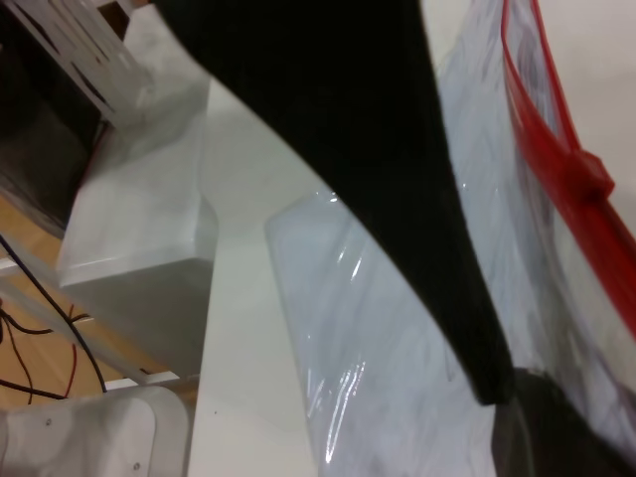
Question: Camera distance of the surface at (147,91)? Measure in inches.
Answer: From the viewpoint of this photo, the surface at (147,91) is 51.7 inches away.

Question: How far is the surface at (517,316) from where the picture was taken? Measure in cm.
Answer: The estimated depth of the surface at (517,316) from the camera is 29.3 centimeters.

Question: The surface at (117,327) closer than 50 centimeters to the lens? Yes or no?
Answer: no

